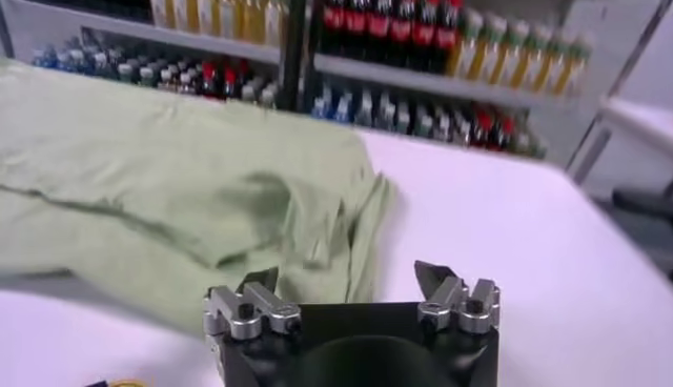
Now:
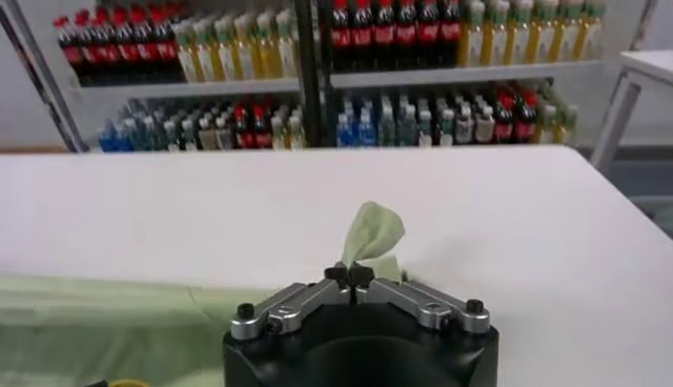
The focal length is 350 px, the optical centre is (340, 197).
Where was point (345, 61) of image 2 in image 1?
[333, 45]
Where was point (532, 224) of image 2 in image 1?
[519, 241]
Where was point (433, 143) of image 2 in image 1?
hidden
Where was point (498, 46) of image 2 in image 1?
[488, 66]
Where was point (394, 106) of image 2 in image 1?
[374, 103]
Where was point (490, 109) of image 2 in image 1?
[467, 127]
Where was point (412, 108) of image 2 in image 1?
[392, 109]
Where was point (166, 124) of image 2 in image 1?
[121, 66]
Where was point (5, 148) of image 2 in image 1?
out of view
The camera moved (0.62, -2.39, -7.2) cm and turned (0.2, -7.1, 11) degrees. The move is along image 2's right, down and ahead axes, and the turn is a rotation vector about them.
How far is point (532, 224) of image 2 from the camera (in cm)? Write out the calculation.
Same point in image 1: (519, 241)
Lens distortion: small
Corrected for the turn = (519, 241) rotated by (-0.2, 7.1, -11) degrees = (583, 204)
Shift in x = 583 − 532 = 51 px
Pixels from centre = 583 − 340 = 243 px
Depth = (focal length × move right − pixels from centre × move ahead) / shift = (350 × 0.62 − 243 × (-7.2)) / 51 = (217 − (-1749.6)) / 51 = 1966.6 / 51 = 38.6 cm
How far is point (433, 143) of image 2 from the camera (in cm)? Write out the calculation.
Same point in image 1: hidden, so can't triangulate
Depth ≈ 131.4 cm
